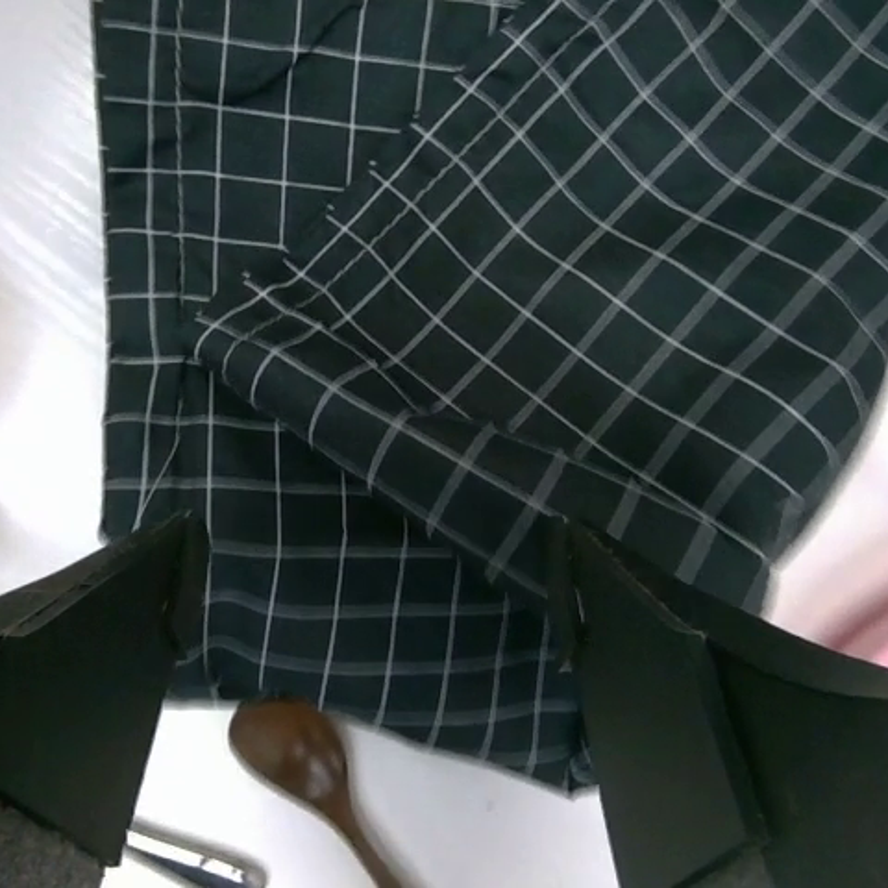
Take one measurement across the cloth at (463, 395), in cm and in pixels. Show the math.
Real size ≈ 19.2 cm
Edges: (108, 395), (875, 395)
Size in pixels = 875 - 108 = 767 px
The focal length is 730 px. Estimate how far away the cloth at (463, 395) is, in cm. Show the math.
Distance from the camera = focal length × real size / size in pixels = 730 × 19.2 / 767 = 18.3 cm
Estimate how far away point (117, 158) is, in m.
0.177
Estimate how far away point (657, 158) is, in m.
0.196
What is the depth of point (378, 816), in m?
0.261
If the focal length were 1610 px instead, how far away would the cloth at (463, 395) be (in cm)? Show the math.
Distance from the camera = focal length × real size / size in pixels = 1610 × 19.2 / 767 = 40.3 cm
